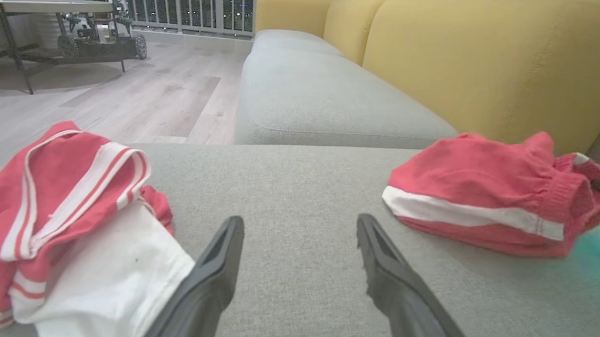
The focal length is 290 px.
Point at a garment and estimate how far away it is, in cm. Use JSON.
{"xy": [487, 193], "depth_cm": 24.8}
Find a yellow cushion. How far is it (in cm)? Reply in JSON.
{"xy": [354, 9], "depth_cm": 177.2}
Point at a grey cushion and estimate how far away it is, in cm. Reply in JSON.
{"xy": [566, 320], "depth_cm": 22.2}
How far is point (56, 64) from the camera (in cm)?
214.1
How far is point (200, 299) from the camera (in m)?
0.073
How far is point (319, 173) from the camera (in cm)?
37.3
